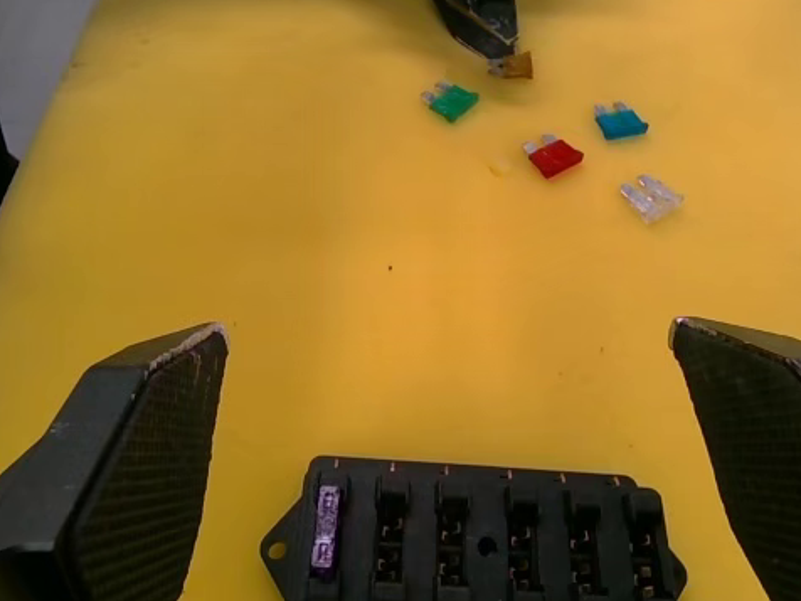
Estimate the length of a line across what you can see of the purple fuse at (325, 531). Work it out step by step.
Real size ≈ 2.0 cm
Opposite edges: (321, 576), (331, 486)
Size in the image = √((331 − 321)² + (576 − 486)²) = 91 px
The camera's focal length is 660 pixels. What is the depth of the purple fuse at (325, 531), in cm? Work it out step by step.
Distance from the camera = focal length × real size ÷ size in the image = 660 × 2.0 ÷ 91 = 14.5 cm
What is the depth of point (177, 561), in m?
0.081
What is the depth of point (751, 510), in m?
0.084
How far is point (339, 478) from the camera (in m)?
0.160
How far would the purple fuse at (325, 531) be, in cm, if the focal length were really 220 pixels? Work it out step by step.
Distance from the camera = focal length × real size ÷ size in the image = 220 × 2.0 ÷ 91 = 4.8 cm
